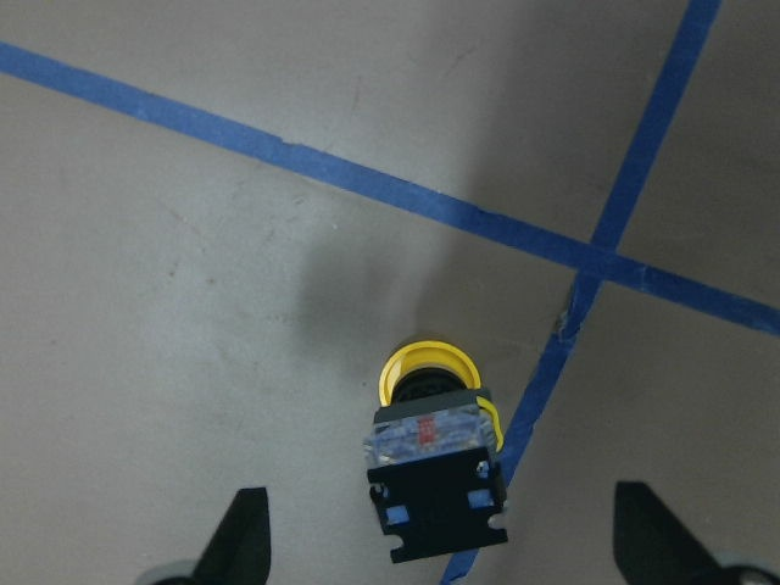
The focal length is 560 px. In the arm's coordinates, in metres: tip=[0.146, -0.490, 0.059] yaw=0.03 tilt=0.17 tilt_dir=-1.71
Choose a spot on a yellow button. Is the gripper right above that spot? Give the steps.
Yellow button: at (433, 457)
Where the gripper would land: (436, 496)
Error right in the image ~ -0.001 m
Error up in the image ~ 0.019 m
Image right, in the arm's axes = (cos(yaw), sin(yaw)) = (cos(0.03), sin(0.03)) = (1.000, 0.030)
Image up, in the arm's axes = (-sin(yaw), cos(yaw)) = (-0.030, 1.000)
Move = error right * image right + error up * image up = -0.001 * (1.000, 0.030) + 0.019 * (-0.030, 1.000) = (-0.002, 0.019) m
Goal = tip + move = (0.146, -0.490) + (-0.002, 0.019) = (0.144, -0.471) m
Length of the move = sqrt((-0.002)**2 + 0.019**2) = 0.019 m
Lined up (within 0.02 m)? 0.019 < 0.02, so yes
